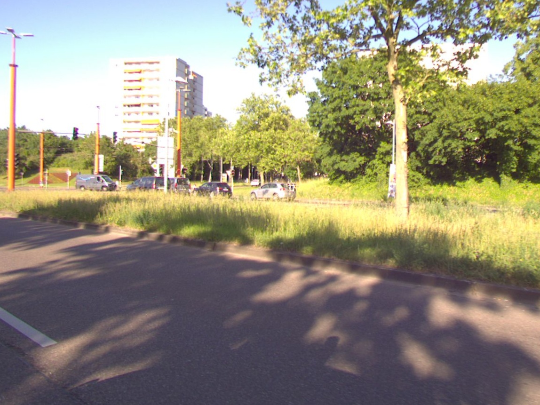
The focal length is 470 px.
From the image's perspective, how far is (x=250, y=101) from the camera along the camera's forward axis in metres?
78.3

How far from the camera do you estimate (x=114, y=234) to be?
12.3m

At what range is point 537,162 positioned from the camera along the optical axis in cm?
2958

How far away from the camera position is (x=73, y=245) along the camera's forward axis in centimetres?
1045

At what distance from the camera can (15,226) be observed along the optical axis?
1492 centimetres

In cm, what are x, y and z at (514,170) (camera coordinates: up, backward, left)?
(218, -3157, -1741)

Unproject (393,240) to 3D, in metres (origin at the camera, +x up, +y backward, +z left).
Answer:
(-0.63, -7.90, -2.13)

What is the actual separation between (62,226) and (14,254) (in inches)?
207

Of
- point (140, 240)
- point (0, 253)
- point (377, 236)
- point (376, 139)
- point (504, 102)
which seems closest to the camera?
point (377, 236)

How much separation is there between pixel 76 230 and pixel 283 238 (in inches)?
287

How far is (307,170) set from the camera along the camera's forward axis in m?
67.6

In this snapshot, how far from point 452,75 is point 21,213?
1543 cm

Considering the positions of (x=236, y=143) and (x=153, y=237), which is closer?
(x=153, y=237)

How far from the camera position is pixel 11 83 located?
39007 millimetres

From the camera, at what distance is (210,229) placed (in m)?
10.4

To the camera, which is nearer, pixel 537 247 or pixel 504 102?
pixel 537 247

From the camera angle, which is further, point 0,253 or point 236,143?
point 236,143

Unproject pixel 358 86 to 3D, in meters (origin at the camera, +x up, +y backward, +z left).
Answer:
(9.31, -37.71, -7.34)

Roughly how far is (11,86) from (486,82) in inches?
1425

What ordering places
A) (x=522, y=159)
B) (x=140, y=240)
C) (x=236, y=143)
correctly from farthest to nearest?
(x=236, y=143) → (x=522, y=159) → (x=140, y=240)

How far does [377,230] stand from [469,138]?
2802 cm

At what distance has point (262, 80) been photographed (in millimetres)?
13670

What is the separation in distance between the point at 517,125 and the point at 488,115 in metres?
1.89
